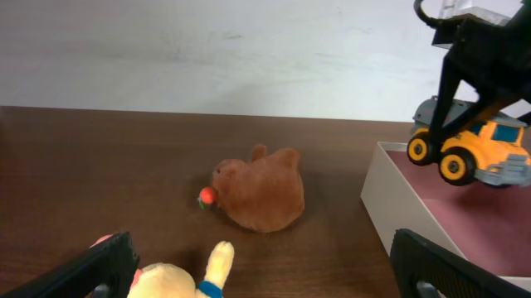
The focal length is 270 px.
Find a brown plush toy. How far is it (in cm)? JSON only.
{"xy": [257, 191], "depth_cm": 29.7}
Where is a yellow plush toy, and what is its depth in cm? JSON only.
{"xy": [164, 281], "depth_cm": 19.8}
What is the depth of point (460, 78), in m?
0.23
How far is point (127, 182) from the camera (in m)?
0.39
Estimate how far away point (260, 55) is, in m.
0.56
